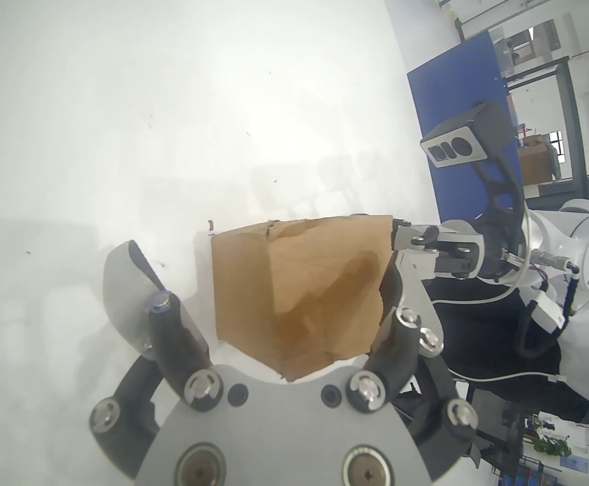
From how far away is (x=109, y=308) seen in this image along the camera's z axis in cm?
7.5

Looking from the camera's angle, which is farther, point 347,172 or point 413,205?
point 413,205

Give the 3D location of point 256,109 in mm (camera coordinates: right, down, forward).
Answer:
(-27, -124, 202)

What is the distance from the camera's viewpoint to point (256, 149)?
0.198 m

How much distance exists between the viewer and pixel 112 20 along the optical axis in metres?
0.131

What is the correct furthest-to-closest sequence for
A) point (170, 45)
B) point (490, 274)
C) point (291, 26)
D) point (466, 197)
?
point (466, 197) → point (291, 26) → point (490, 274) → point (170, 45)

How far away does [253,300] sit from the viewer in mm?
110

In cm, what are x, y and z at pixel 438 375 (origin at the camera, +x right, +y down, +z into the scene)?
(5.2, 4.5, 7.2)

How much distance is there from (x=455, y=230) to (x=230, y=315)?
211 millimetres

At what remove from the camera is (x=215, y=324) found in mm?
162

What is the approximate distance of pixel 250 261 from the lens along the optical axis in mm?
110

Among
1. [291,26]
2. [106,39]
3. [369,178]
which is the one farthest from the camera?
[369,178]

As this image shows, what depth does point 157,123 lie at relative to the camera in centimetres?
14.8

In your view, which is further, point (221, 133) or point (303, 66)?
point (303, 66)

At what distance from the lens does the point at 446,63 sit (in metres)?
0.461

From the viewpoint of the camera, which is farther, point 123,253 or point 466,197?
point 466,197

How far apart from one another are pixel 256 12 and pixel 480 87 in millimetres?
516

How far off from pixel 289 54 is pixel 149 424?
0.316 meters

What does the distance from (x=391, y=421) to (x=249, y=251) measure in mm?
84

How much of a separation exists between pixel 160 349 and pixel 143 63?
0.187 meters

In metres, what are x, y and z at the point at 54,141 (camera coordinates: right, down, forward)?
(-0.130, -0.057, 0.113)

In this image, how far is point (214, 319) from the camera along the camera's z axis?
16.3 centimetres

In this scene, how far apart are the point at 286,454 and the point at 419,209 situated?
48.3 centimetres
